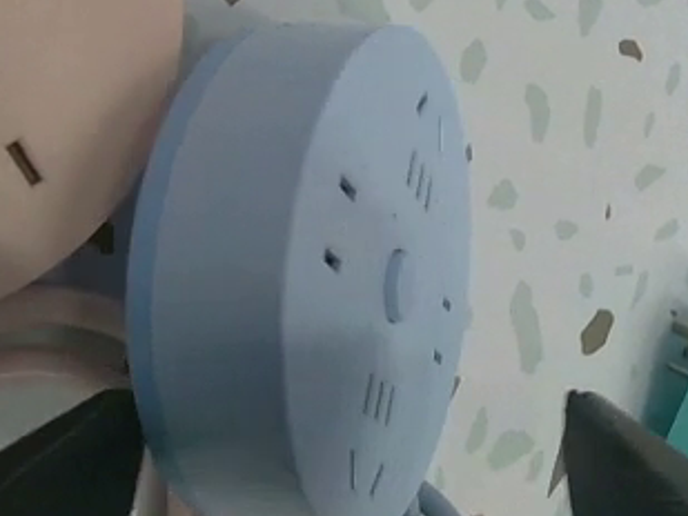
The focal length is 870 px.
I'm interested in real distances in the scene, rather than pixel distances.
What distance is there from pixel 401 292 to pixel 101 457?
2.34 inches

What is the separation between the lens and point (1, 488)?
0.10 m

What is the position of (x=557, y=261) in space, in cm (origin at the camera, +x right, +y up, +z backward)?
(6.9, -0.1, -27.6)

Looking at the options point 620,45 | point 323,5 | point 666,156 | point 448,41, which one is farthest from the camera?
point 666,156

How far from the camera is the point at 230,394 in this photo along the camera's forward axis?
0.13 m

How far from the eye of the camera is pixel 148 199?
0.13 m

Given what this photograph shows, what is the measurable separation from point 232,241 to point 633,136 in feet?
0.67

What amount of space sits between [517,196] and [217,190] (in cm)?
14.8

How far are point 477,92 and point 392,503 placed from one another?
12.2 centimetres

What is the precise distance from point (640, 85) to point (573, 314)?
8.0cm

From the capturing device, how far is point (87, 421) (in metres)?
0.13

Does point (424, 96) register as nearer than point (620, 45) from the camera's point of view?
Yes

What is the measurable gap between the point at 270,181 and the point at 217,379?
0.03 metres

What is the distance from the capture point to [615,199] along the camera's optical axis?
290mm

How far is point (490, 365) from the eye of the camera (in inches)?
10.41

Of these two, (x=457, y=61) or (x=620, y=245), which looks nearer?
(x=457, y=61)

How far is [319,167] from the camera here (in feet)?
0.43

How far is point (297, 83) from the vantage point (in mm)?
136

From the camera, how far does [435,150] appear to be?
176mm

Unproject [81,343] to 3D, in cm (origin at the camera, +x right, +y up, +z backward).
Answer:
(-5.2, -1.7, -17.4)

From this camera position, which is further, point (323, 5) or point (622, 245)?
point (622, 245)

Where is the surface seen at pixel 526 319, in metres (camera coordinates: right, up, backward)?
(0.058, -0.019, -0.272)

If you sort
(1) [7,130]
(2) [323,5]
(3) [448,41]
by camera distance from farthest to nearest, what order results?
(3) [448,41]
(2) [323,5]
(1) [7,130]
